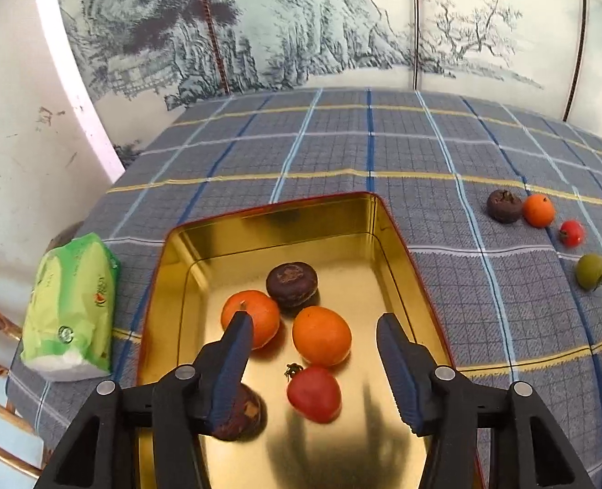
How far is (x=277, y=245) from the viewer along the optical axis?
0.821 ft

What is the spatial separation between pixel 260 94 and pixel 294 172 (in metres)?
0.354

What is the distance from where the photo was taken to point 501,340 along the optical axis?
0.536 ft

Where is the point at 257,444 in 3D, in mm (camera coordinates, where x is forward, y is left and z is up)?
(145, 29, -128)

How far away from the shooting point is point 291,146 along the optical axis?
1.232 feet

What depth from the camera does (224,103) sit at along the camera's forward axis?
559 millimetres

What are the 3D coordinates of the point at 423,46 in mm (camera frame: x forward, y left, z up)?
(510, -292, 483)

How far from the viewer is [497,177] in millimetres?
284

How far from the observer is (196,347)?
0.196 meters

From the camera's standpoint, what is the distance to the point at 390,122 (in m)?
0.399

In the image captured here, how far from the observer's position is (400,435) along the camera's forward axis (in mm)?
138

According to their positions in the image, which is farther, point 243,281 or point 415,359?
point 243,281

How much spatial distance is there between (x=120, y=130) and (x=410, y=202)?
36.45 inches

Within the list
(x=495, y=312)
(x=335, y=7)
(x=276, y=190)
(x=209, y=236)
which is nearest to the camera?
(x=495, y=312)

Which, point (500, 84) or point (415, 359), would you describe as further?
point (500, 84)

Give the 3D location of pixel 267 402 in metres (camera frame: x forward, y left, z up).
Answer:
(0.165, 0.023, -0.105)

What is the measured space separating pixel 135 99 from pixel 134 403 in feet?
2.928

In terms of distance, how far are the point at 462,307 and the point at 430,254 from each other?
5.6 cm

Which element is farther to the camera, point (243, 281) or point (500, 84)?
point (500, 84)

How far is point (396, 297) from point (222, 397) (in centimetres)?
16.1

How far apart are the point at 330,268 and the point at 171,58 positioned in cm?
72.3

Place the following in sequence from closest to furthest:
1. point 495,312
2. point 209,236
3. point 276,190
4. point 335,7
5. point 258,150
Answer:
point 495,312, point 209,236, point 276,190, point 258,150, point 335,7

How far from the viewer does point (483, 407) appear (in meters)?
0.059
